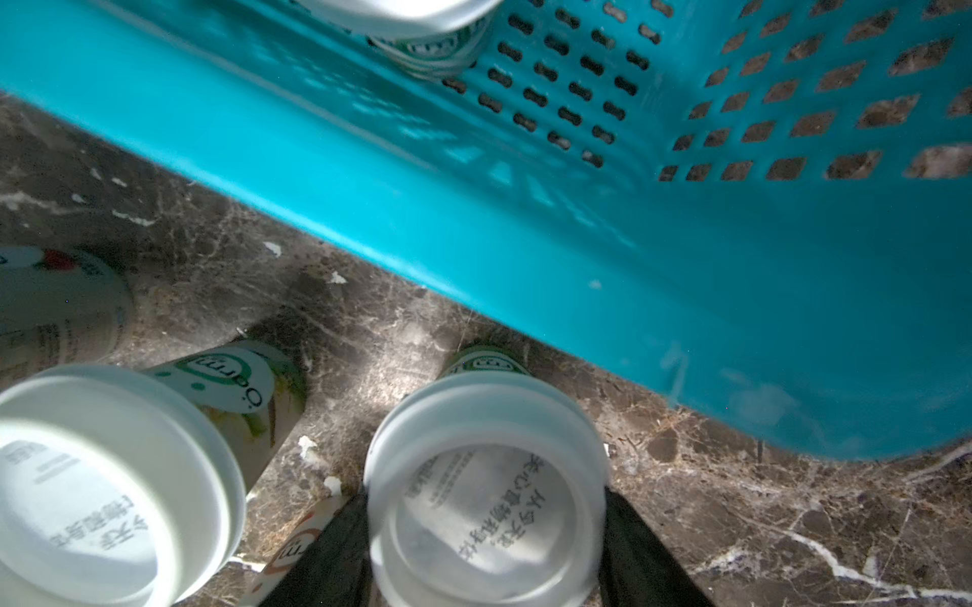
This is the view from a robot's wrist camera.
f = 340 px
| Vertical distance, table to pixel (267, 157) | 107 mm |
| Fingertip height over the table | 69 mm |
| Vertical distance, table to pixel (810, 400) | 107 mm |
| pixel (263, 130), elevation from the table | 107 mm |
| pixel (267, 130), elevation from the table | 107 mm |
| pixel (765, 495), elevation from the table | 0 mm |
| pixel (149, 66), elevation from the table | 107 mm |
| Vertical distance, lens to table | 150 mm |
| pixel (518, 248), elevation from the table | 107 mm |
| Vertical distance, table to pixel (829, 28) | 52 mm |
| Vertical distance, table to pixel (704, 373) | 106 mm |
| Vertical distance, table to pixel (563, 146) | 0 mm |
